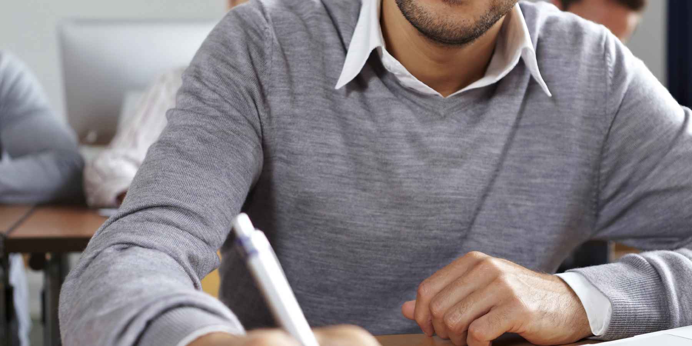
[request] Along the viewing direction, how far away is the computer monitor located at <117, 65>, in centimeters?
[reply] It's about 305.7 centimeters away.
